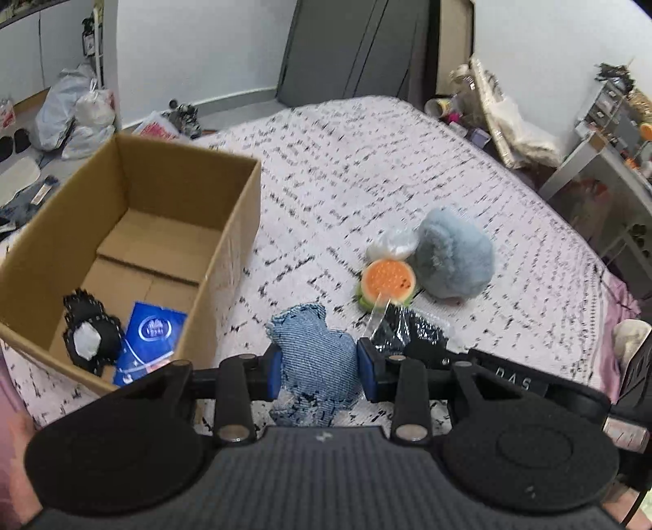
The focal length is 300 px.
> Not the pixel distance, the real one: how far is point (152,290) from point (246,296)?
Roughly 8.4 centimetres
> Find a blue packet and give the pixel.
(149,338)
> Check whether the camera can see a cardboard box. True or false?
True
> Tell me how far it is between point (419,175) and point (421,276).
Roughly 22.4 centimetres
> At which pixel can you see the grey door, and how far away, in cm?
(359,49), 106.7 centimetres
